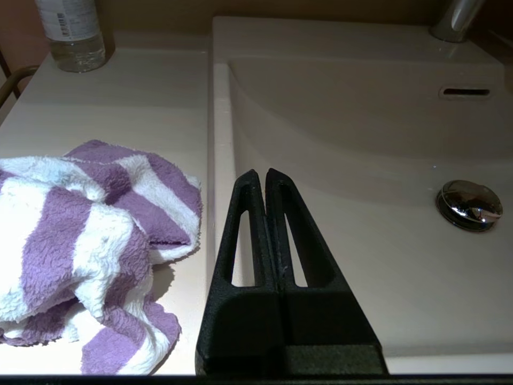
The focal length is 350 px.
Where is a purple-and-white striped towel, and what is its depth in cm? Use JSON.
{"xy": [39, 235], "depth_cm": 18.3}
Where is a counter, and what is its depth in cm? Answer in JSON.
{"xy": [113, 107], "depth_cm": 39.3}
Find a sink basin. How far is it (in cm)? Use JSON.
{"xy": [370, 251], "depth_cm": 33.5}
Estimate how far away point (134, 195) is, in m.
0.271
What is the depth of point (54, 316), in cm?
20.1
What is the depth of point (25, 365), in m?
0.207
